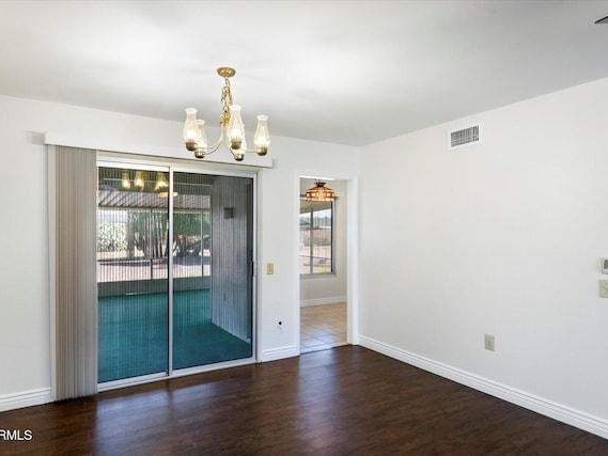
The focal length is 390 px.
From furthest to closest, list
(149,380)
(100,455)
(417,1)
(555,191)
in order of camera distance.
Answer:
1. (149,380)
2. (555,191)
3. (100,455)
4. (417,1)

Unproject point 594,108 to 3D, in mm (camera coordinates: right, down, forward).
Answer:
(2175, -897, 2925)

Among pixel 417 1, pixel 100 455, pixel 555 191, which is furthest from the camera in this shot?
pixel 555 191

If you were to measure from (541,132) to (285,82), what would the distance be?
7.06ft

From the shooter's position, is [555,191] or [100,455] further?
[555,191]

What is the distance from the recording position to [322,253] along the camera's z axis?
26.3 ft

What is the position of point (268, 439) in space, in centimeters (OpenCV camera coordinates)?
(-25, 151, 275)

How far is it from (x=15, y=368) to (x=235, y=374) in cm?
193

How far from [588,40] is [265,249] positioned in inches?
130

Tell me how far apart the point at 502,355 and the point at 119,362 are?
3.58 metres

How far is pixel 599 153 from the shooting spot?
2.89 metres

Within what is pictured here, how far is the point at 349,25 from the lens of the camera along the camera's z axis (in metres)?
2.11

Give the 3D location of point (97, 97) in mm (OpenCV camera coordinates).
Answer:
(-1736, -1098, 3211)

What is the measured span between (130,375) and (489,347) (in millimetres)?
3432

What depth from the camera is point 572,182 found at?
3037 mm

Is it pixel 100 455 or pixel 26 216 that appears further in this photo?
pixel 26 216

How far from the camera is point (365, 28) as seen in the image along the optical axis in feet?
7.04

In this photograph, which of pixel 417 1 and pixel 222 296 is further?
pixel 222 296

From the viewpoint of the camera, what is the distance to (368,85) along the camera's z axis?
2.98m

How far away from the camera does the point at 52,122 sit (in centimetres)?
335

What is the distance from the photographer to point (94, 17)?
2005mm

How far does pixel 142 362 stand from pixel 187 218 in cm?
151

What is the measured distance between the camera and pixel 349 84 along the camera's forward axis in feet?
9.68
